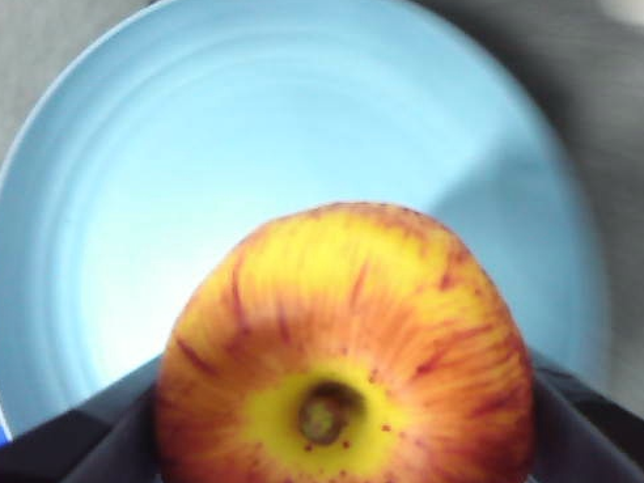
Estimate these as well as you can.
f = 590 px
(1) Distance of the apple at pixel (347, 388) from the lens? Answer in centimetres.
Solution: 9.3
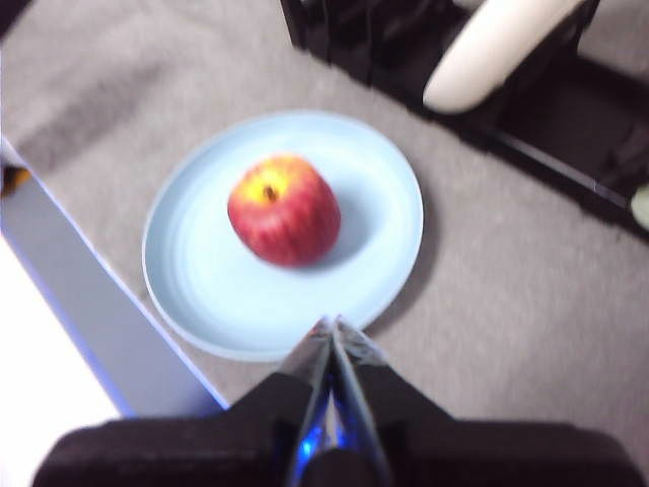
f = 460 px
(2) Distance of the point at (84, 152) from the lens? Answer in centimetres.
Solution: 41.3
